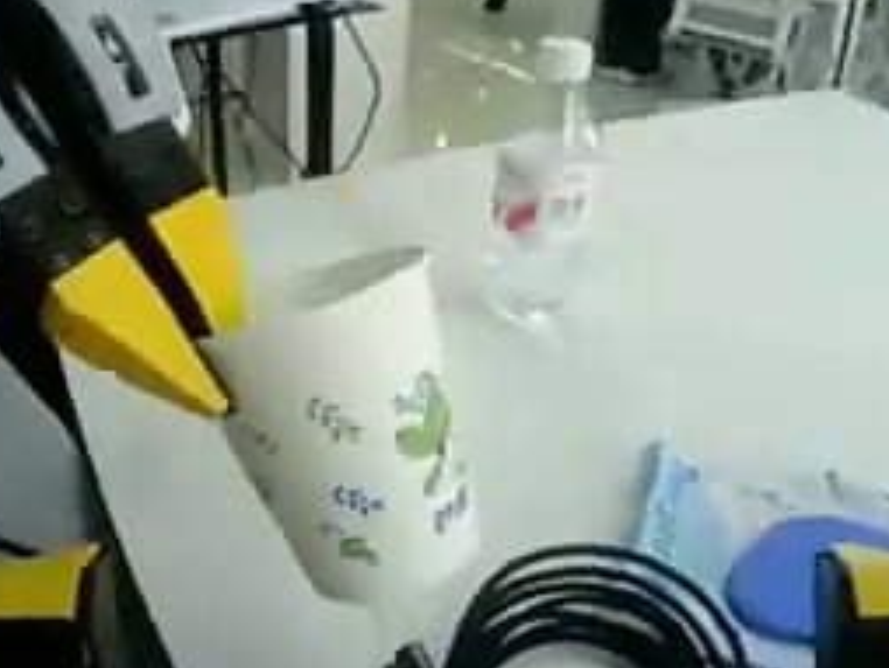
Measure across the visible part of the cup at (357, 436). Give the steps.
Physical span ~ 5.4 cm
Edge pixels: (239, 459), (453, 419)
Span in the image = sqrt((453 - 239)**2 + (459 - 419)**2) = 218 px
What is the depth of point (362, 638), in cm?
26.3
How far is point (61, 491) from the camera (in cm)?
29.5
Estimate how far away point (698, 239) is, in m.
0.60
